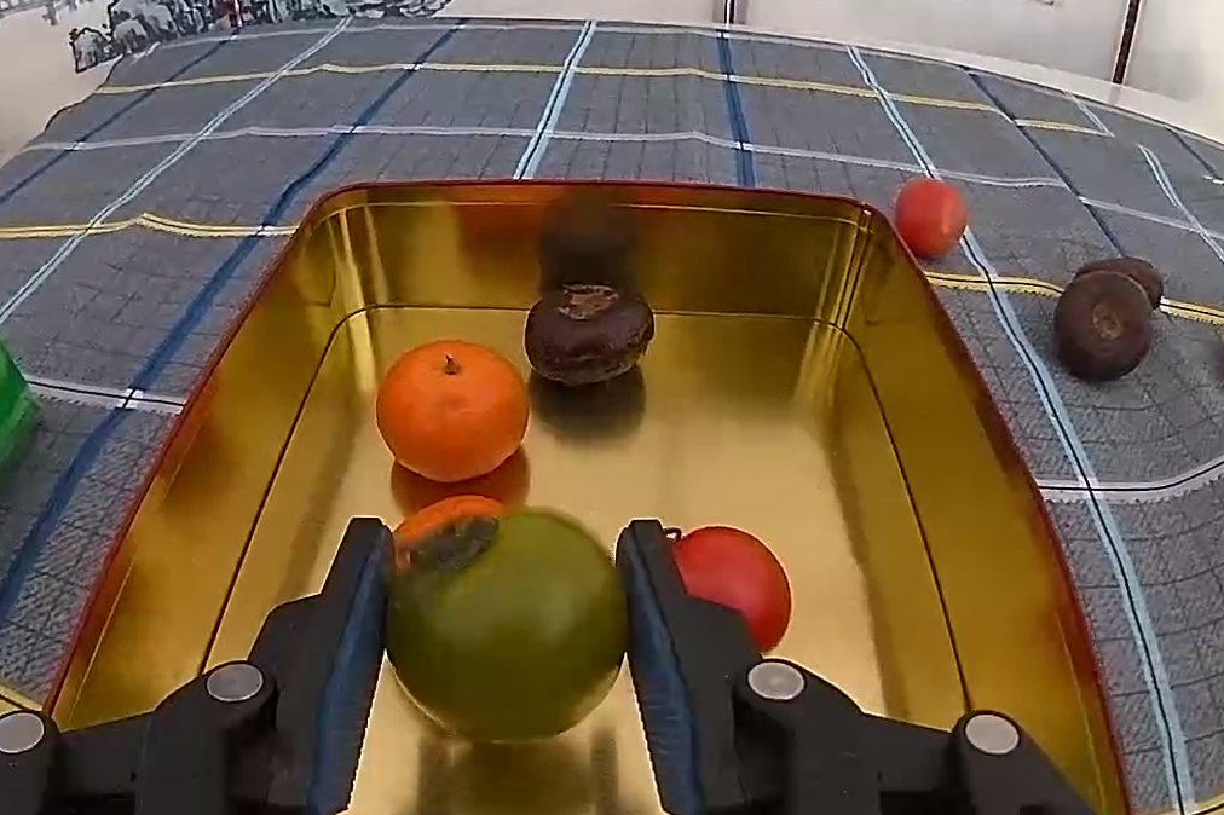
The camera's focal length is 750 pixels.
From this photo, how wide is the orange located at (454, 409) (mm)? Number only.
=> 38
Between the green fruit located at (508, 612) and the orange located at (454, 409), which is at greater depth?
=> orange
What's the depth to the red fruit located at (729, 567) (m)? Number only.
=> 0.140
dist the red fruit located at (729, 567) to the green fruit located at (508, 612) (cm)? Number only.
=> 6.6
